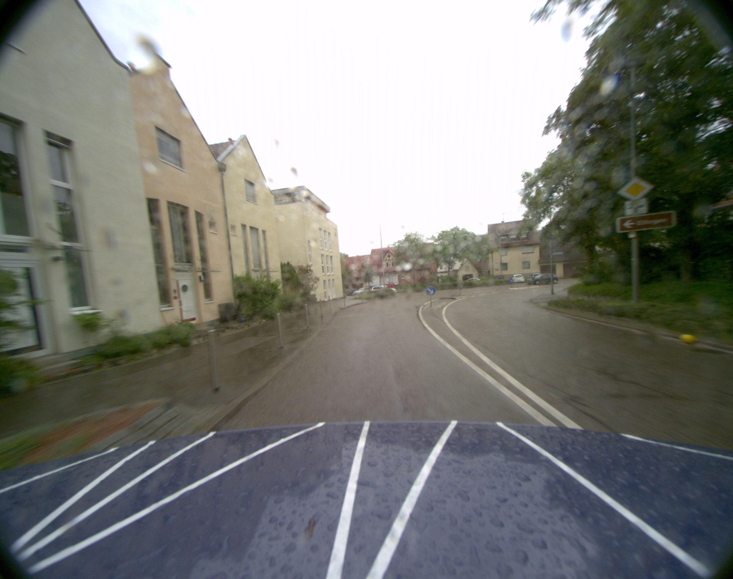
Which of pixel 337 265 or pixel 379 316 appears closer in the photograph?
pixel 379 316

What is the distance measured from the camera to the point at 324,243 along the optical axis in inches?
1111

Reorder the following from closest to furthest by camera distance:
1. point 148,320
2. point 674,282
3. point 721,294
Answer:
point 148,320 < point 721,294 < point 674,282

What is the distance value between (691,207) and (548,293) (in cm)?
1951

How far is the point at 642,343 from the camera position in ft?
20.5

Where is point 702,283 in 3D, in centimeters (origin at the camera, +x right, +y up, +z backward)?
(1237, 31, -951)

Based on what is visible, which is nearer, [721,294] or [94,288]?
[94,288]

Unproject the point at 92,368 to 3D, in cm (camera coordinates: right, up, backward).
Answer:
(-614, -170, -574)

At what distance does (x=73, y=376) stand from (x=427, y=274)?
55153mm

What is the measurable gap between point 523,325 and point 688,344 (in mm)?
4061

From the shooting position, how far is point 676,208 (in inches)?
329

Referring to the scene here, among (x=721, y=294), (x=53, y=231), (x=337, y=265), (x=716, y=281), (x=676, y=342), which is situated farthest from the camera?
(x=337, y=265)

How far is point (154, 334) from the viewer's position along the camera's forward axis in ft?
25.2

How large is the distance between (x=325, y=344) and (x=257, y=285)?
6.97 meters

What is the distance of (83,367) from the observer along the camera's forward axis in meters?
5.80

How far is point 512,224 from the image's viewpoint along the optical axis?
53.5 metres

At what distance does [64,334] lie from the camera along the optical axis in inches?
224

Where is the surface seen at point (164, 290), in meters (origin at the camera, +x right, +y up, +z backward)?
(-7.54, 0.06, -9.55)

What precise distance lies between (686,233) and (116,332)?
691 inches

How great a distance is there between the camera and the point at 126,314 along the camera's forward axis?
22.8 ft

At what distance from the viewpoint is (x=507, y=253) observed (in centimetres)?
5016

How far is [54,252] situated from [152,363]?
3151 mm
